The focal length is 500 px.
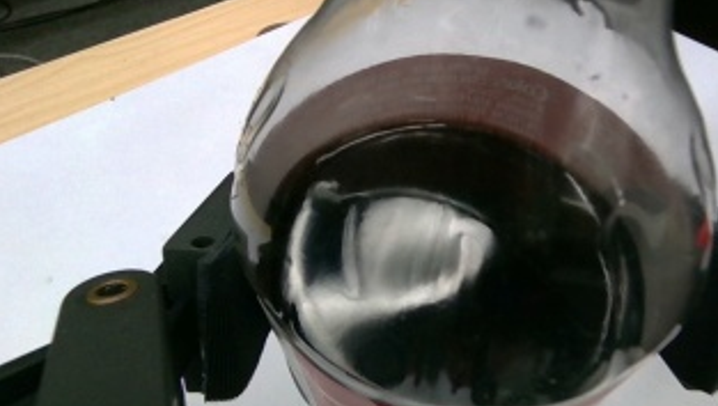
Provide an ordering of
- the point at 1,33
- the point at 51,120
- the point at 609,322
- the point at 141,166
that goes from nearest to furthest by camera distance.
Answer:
the point at 609,322 < the point at 141,166 < the point at 51,120 < the point at 1,33

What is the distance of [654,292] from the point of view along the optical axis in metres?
0.064

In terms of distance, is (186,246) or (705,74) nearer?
(186,246)

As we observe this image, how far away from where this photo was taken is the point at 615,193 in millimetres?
62

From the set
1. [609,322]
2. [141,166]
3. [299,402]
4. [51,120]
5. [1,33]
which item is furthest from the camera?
[1,33]

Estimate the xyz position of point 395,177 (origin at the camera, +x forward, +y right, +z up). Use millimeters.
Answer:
(66, 5, 3)

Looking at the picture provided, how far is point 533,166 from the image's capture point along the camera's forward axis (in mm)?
63

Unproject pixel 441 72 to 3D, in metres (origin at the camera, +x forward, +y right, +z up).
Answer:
(0.068, 0.011, 0.018)

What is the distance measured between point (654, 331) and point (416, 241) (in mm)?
35

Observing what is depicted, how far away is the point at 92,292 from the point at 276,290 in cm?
2.7

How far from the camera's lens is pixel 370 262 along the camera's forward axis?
0.214 feet

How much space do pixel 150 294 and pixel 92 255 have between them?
0.692 feet

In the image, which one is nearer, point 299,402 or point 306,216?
point 306,216

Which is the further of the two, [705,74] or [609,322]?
[705,74]

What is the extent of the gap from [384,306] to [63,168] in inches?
11.31

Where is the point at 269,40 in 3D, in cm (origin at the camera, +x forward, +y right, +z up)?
(37.8, -6.6, 12.2)

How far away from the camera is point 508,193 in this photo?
6.3cm

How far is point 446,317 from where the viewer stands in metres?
0.063

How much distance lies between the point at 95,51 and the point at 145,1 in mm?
1259

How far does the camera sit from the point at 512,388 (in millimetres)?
63

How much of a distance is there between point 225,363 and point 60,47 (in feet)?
4.996

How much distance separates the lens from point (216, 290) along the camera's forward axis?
0.078 meters

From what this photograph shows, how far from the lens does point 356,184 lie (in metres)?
0.068
